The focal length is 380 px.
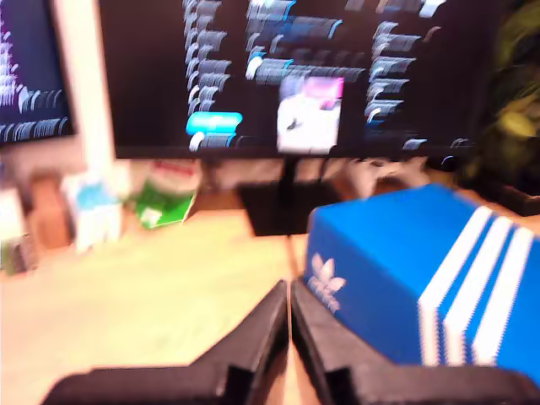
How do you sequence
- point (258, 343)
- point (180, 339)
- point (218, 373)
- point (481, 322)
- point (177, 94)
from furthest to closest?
point (177, 94) → point (180, 339) → point (481, 322) → point (258, 343) → point (218, 373)

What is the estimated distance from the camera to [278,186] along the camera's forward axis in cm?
68.7

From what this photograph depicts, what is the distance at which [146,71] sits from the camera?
0.464 metres

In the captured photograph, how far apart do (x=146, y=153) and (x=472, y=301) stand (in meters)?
0.409

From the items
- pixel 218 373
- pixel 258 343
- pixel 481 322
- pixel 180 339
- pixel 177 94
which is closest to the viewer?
pixel 218 373

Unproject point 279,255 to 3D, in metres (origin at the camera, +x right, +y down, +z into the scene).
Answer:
(0.000, 0.061, 0.519)

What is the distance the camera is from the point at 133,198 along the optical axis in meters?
0.591

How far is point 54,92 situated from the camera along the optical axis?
0.482 m

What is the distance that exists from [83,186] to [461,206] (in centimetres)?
49.6

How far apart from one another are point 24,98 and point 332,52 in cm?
38.5

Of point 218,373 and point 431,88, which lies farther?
point 431,88

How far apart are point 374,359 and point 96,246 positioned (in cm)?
49.1

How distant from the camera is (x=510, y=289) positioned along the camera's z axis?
320 mm

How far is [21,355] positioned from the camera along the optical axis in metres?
0.344

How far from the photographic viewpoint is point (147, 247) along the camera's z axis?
0.508 metres

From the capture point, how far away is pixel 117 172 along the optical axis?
58.5cm

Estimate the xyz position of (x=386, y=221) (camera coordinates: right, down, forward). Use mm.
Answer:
(114, 12, 405)

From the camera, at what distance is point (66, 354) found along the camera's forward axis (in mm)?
350

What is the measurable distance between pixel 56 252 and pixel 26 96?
0.192m

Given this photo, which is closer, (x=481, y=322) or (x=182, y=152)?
(x=481, y=322)

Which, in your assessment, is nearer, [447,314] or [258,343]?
[258,343]

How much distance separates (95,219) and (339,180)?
1.490 ft

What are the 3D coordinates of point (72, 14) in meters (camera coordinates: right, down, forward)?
(-0.246, -0.233, 0.454)
